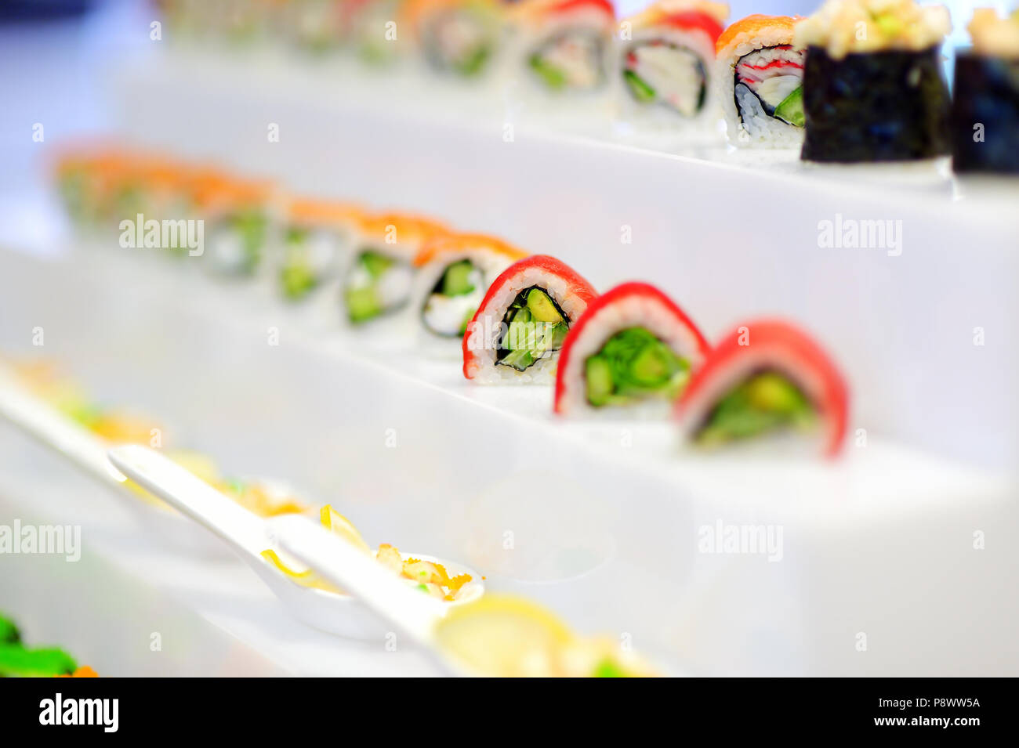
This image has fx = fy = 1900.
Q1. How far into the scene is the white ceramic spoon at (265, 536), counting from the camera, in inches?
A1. Approximately 24.1 in

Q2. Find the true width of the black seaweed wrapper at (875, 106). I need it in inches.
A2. Approximately 1.8 in

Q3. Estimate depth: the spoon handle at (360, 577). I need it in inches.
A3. Approximately 21.8 in

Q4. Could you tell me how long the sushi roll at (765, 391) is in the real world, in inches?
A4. Approximately 1.7 in

